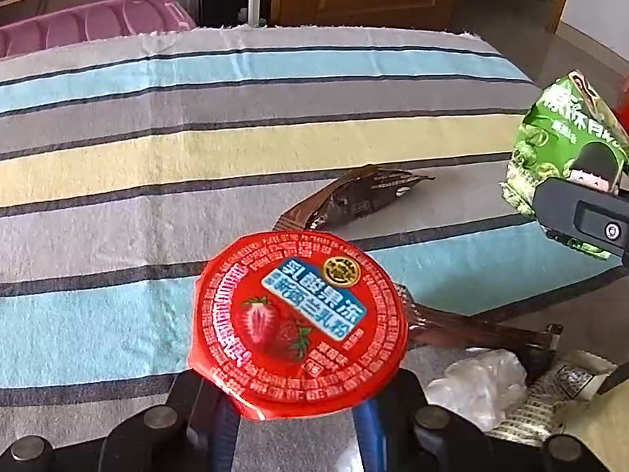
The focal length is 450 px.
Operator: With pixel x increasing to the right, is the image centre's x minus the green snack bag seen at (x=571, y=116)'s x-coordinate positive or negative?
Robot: negative
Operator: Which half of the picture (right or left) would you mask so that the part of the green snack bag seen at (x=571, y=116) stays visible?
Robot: left
